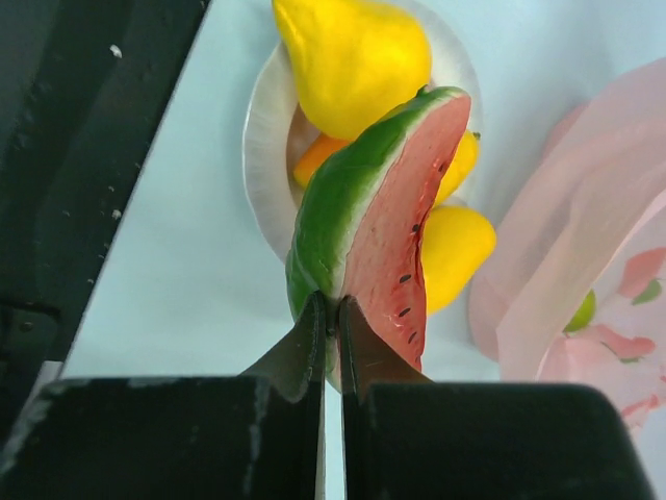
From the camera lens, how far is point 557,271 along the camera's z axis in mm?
302

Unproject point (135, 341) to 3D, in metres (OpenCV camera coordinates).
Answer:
(-0.136, 0.063, 0.282)

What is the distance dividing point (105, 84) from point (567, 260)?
1.056ft

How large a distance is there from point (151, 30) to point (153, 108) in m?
0.04

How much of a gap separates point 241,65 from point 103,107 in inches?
3.44

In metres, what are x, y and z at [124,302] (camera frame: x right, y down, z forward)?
(-0.138, 0.035, 0.271)

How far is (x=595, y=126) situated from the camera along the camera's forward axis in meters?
0.31

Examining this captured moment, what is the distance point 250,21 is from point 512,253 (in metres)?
0.30

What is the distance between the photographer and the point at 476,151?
0.30 meters

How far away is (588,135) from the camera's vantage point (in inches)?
12.37

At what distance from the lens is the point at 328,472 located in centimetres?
41.9

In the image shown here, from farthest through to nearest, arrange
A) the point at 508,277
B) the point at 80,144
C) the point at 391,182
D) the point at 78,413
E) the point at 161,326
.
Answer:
the point at 508,277 > the point at 161,326 > the point at 80,144 > the point at 391,182 > the point at 78,413

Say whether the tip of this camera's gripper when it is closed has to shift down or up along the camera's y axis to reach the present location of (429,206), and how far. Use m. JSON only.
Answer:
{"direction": "up", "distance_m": 0.034}

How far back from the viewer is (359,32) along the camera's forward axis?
20.5 centimetres

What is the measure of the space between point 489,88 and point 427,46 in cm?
19.0

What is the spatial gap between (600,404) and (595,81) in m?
0.54

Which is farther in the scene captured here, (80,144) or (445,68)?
(445,68)

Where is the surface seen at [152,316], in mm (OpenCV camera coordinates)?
(-125, 46, 283)

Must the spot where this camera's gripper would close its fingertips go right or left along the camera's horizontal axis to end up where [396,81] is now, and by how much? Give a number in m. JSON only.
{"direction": "right", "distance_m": 0.034}

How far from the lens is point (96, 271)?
25.6 cm

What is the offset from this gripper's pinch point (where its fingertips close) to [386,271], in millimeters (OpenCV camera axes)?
(22, -9, 8)

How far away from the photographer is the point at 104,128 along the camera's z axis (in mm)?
236

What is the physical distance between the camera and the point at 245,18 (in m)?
0.26

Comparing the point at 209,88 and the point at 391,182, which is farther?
the point at 209,88

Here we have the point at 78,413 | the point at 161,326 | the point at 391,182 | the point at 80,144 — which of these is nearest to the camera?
the point at 78,413

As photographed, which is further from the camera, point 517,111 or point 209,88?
point 517,111

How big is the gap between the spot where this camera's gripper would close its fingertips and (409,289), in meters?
0.04
